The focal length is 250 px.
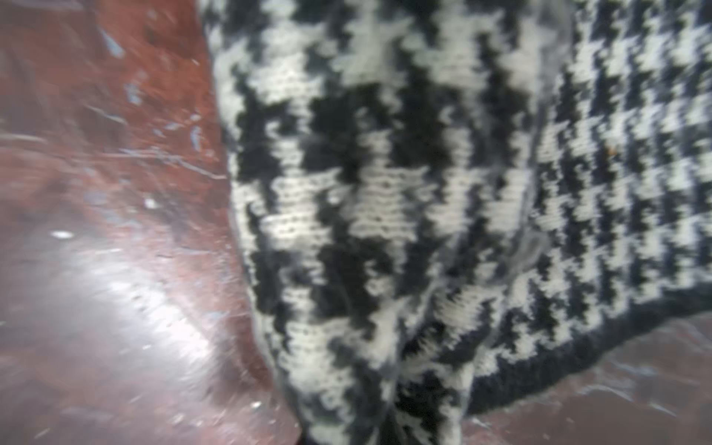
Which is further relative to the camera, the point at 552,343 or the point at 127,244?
the point at 552,343

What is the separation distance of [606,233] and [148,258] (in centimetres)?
18.1

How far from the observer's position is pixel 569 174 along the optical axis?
0.10 meters

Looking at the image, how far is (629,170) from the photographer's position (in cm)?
10.7

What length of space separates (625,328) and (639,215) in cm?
4.9

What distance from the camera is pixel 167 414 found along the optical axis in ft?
0.30

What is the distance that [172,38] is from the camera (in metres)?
0.08

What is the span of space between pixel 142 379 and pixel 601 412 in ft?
0.81

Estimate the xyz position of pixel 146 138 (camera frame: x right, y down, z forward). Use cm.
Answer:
(-6.5, -2.6, 8.1)

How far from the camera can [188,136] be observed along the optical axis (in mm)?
84

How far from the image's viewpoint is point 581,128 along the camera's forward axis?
0.330 ft

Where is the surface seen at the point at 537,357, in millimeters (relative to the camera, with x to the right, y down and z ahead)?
(79, 51, 103)

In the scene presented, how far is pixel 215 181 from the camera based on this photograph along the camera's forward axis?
0.09m

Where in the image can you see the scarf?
(384, 193)

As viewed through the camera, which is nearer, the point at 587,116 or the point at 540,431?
the point at 587,116

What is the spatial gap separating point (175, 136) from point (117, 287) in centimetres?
5.1

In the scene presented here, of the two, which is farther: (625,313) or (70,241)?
(625,313)

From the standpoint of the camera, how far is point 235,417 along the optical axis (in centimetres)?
9.8
